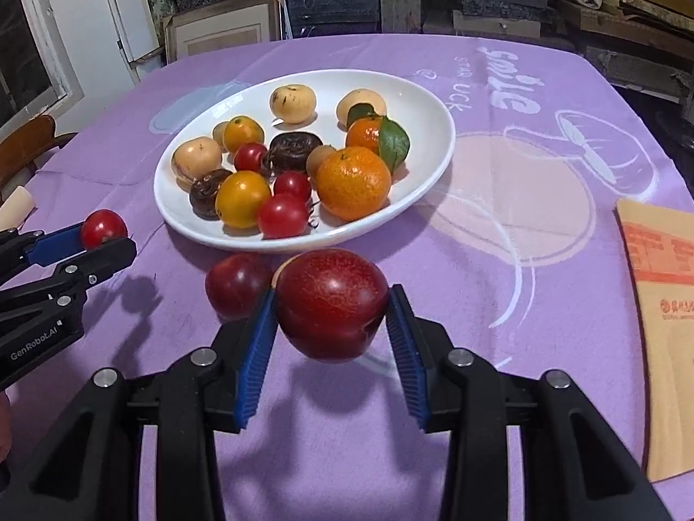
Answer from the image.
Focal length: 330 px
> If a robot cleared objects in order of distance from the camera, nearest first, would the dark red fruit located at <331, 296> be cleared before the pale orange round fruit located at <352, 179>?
Yes
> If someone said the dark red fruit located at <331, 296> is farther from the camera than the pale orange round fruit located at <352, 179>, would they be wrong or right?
Wrong
